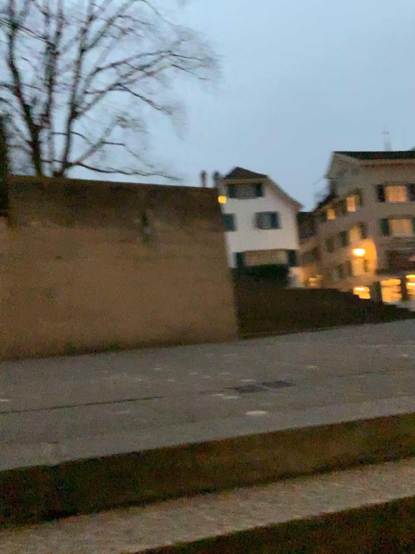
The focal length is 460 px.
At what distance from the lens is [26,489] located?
1.41 m

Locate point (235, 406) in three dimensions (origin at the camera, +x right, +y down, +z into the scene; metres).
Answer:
(0.14, 0.65, 2.21)

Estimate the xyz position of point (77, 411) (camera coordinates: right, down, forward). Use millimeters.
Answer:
(-761, 827, 2730)

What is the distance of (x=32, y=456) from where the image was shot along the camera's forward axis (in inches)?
58.8

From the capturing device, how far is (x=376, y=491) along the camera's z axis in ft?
4.70

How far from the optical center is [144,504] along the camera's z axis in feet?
4.82

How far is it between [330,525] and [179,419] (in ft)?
2.44

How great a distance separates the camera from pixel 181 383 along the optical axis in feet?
11.9

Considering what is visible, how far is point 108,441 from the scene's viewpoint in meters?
1.58

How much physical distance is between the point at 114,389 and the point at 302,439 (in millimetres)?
2080

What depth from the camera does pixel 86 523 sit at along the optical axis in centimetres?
132

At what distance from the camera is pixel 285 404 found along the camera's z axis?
6.84 ft

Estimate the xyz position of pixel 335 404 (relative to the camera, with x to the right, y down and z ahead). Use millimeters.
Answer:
(543, 565, 1953)

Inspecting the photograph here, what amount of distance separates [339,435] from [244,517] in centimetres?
56

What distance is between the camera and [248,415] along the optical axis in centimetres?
187
